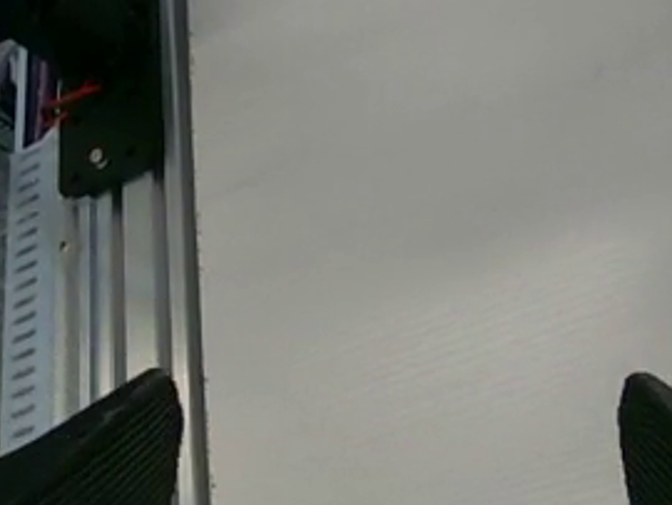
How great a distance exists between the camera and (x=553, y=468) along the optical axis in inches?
14.34

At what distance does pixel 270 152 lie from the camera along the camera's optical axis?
0.506 meters

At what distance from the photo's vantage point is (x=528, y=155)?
42.1 centimetres

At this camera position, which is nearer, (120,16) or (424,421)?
(424,421)

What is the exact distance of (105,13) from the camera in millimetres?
560

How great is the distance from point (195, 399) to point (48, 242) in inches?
6.17

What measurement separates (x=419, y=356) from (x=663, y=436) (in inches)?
11.43

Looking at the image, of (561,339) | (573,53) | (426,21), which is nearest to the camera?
(561,339)

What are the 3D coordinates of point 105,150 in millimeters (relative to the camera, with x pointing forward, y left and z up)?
(560, 128, 57)

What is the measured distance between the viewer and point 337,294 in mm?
449

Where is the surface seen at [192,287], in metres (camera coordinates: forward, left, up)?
(0.500, 0.071, -0.018)

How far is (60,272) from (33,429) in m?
0.087

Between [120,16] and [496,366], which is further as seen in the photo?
[120,16]

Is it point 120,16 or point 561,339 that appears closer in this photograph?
point 561,339

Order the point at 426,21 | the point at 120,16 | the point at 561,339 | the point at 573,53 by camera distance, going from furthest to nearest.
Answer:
1. the point at 120,16
2. the point at 426,21
3. the point at 573,53
4. the point at 561,339

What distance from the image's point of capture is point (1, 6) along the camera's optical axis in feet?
1.700

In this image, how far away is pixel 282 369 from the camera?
17.74 inches

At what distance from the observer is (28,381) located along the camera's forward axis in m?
0.538

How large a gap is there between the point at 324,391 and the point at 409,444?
51 millimetres

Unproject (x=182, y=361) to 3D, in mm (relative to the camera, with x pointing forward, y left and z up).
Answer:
(484, 74, -54)

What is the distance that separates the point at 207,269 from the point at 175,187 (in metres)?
0.058

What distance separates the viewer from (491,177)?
1.402 ft

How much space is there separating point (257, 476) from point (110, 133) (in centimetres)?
22.9
